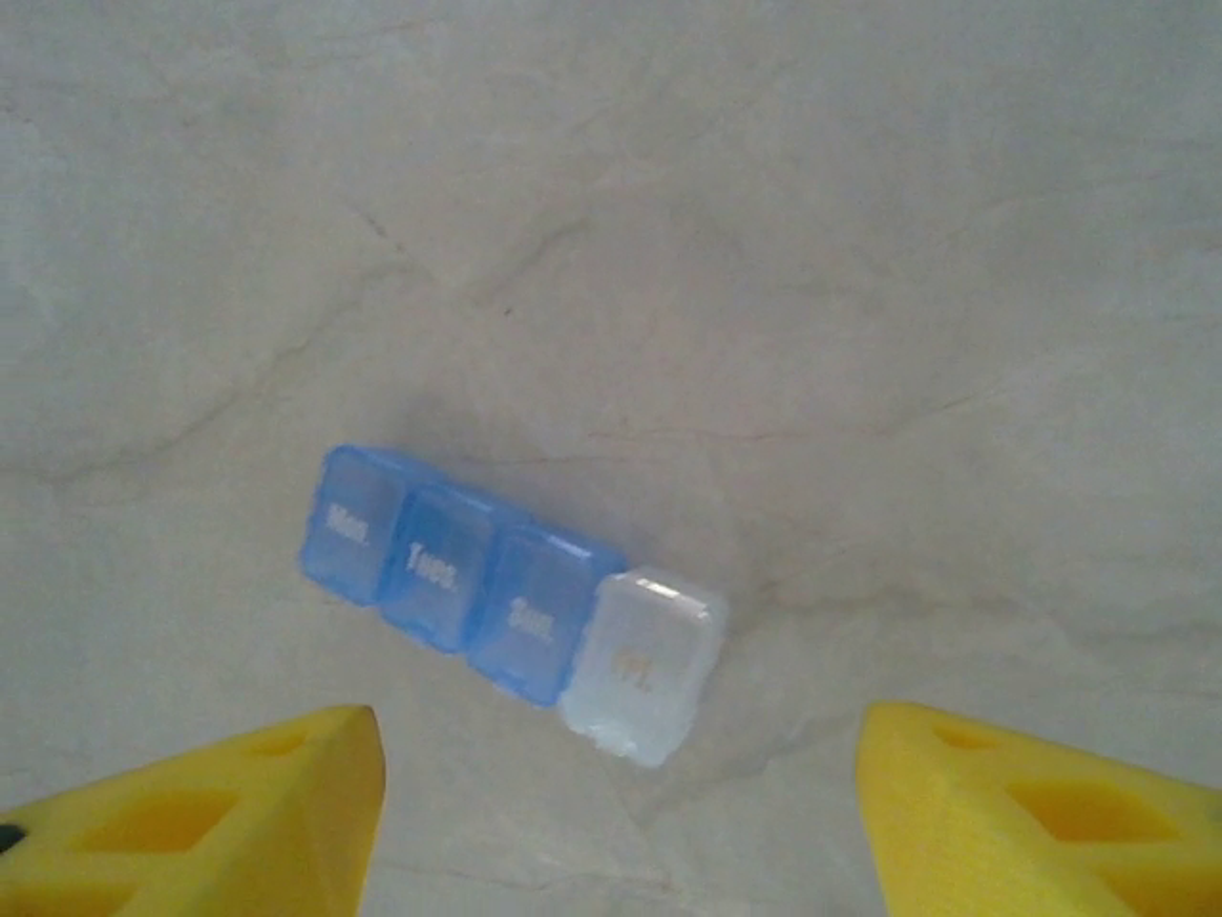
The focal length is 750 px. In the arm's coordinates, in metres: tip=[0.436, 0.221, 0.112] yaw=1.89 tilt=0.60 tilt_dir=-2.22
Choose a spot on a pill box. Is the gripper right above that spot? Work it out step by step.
Pill box: at (512, 595)
Where the gripper would land: (756, 613)
Error right in the picture ≈ -0.055 m
Error up in the picture ≈ 0.005 m
Picture right, in the arm's axes = (cos(yaw), sin(yaw)) = (cos(1.89), sin(1.89)) = (-0.314, 0.949)
Picture up, in the arm's axes = (-sin(yaw), cos(yaw)) = (-0.949, -0.314)
Move = error right × picture right + error up × picture up = -0.055 × (-0.314, 0.949) + 0.005 × (-0.949, -0.314) = (0.013, -0.054) m
Target = tip + move = (0.436, 0.221) + (0.013, -0.054) = (0.449, 0.167) m
Distance to move = √(0.013² + (-0.054)²) = 0.056 m
Lined up (within 0.02 m)? 0.056 ≥ 0.02, so no
